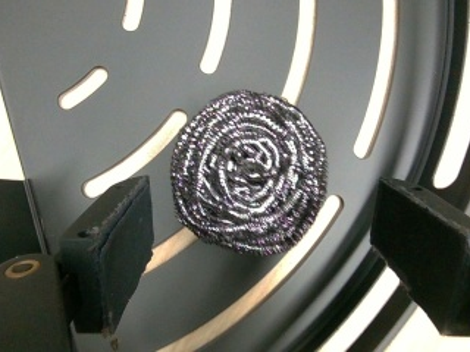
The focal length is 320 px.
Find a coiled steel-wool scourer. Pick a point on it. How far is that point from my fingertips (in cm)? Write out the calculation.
Where the fingertips would meet: pixel (262, 197), depth ~ 11.4 cm
Coiled steel-wool scourer: pixel (248, 170), depth ~ 10.4 cm
Forward = object depth - fingertip depth = 10.4 - 11.4 = -1.0 cm
Right of the fingertips ~ -0.5 cm
Down from the fingertips ~ -0.9 cm
Distance = sqrt(forward**2 + right**2 + down**2) = sqrt((-1.0)**2 + (-0.5)**2 + (-0.9)**2) = 1.4 cm
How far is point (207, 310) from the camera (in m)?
0.14
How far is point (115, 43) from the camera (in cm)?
14.6
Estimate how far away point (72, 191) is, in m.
0.14
